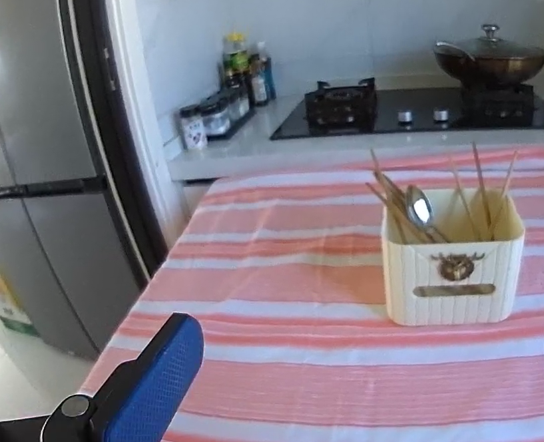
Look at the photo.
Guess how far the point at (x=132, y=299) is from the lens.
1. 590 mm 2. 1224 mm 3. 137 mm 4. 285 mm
2.
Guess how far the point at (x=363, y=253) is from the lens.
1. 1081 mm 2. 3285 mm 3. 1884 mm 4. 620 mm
4.
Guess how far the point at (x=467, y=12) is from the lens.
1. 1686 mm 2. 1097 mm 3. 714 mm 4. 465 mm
2.
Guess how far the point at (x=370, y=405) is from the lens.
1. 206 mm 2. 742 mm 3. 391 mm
3.
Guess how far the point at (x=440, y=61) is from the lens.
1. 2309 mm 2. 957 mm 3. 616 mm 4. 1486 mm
2.
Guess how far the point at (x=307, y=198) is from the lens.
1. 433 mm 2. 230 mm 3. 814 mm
3.
